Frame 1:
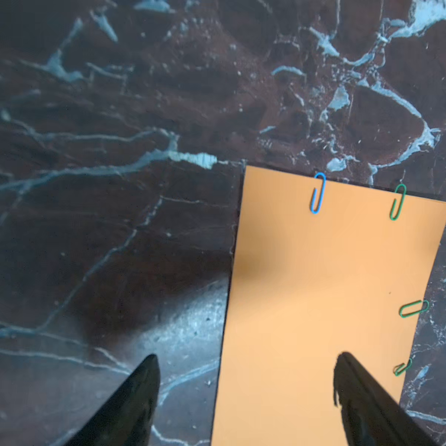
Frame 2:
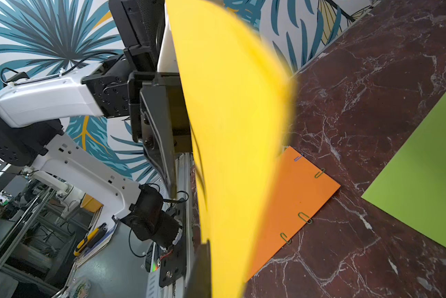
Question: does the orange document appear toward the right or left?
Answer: right

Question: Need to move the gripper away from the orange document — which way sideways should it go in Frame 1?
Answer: left

